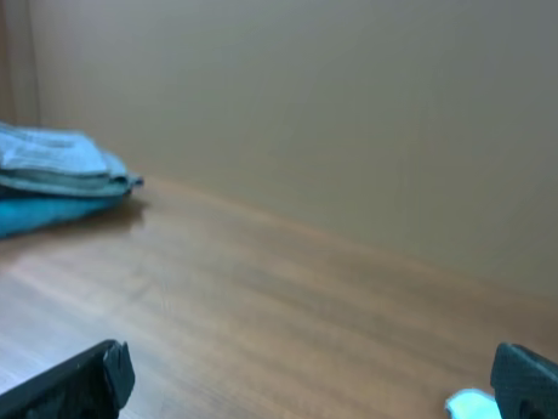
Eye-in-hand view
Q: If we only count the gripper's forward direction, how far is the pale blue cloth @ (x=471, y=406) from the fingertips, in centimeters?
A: about 17.6 centimeters
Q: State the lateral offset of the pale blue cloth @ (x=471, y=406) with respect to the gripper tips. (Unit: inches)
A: right: 5.5 inches
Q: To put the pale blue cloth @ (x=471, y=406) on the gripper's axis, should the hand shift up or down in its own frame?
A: down
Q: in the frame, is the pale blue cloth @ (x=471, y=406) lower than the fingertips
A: yes
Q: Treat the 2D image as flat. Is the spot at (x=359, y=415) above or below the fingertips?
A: below
